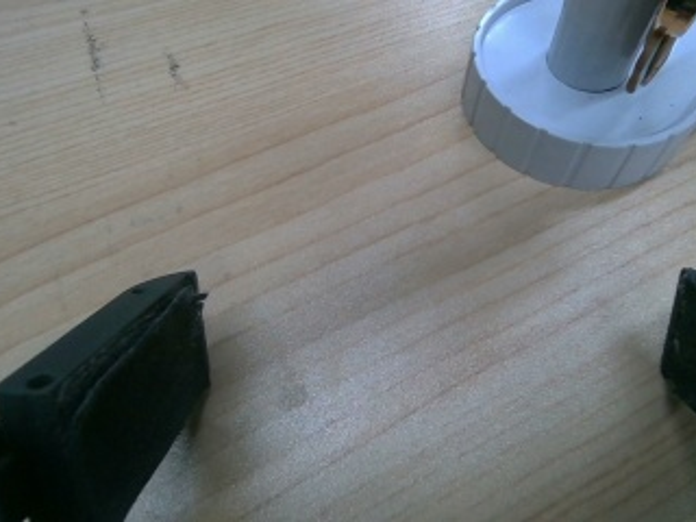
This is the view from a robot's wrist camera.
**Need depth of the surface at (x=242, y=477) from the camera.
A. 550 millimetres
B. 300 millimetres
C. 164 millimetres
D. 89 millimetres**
D

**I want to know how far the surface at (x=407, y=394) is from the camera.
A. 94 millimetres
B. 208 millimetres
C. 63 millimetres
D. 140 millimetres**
A

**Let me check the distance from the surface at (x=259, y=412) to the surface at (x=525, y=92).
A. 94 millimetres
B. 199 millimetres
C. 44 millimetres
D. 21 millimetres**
A

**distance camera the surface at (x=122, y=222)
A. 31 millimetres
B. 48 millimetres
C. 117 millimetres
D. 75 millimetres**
C

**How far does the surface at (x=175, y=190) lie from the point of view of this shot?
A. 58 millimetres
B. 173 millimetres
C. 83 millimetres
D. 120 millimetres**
D

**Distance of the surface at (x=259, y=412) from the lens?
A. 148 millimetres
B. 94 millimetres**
B

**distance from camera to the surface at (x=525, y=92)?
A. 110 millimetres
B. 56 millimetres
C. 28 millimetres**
A

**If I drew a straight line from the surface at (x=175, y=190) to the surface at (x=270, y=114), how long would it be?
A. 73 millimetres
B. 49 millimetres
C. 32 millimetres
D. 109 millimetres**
C

